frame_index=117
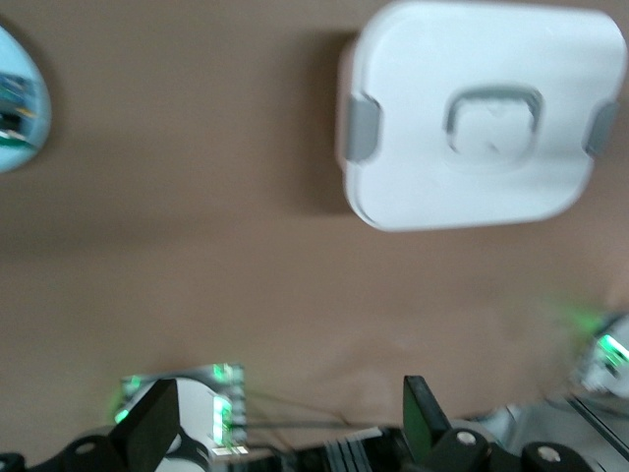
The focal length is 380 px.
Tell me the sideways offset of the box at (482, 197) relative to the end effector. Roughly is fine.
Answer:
216 millimetres right
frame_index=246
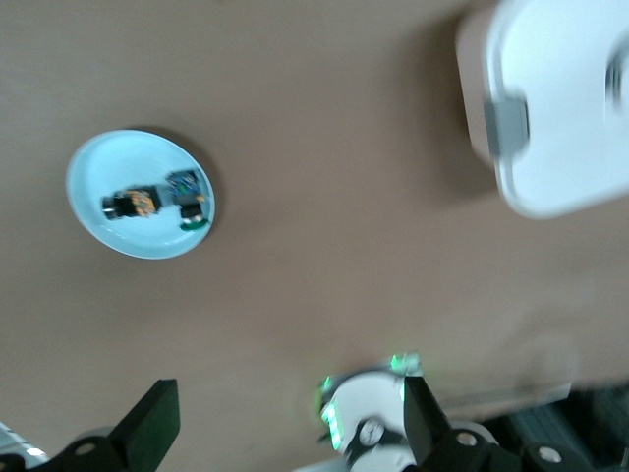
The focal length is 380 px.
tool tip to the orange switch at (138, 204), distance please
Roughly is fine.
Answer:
418 millimetres
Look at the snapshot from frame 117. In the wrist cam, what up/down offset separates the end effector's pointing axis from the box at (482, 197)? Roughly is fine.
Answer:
89 millimetres up
